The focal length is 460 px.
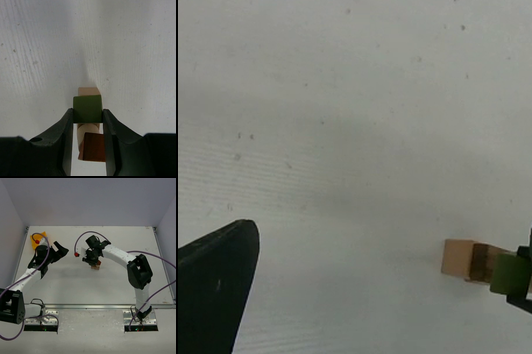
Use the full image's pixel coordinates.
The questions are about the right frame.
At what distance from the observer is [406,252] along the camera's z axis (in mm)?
357

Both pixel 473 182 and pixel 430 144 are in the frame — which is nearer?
pixel 430 144

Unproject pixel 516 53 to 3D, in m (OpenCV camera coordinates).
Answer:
(0.169, -0.131, 0.459)

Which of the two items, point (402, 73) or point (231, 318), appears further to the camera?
point (402, 73)

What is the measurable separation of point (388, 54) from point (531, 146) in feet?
0.652

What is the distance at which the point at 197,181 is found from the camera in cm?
27.5

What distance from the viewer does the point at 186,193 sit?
0.271m

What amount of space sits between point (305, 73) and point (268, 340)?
17.6cm

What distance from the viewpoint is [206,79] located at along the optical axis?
11.14 inches

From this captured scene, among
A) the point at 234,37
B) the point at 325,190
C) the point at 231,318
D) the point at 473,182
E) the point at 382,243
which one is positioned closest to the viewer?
the point at 231,318

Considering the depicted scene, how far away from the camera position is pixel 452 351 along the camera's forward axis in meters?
0.378

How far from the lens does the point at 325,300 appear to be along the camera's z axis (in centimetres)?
31.3

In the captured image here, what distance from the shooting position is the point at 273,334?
0.955 feet

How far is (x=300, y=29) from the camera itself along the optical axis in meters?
0.321

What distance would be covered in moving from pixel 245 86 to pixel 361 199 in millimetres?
111

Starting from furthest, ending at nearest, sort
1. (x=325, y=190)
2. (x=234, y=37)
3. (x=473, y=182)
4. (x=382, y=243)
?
(x=473, y=182) > (x=382, y=243) > (x=325, y=190) > (x=234, y=37)

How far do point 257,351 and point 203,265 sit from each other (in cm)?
18.8

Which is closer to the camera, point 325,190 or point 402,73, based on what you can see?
point 325,190

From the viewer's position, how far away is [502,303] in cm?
41.9

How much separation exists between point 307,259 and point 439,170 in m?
0.141

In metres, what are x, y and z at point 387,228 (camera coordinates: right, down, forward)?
(0.025, 0.040, 0.348)

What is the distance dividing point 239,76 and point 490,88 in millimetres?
247

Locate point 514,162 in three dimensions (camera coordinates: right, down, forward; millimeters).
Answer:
(161, -15, 443)
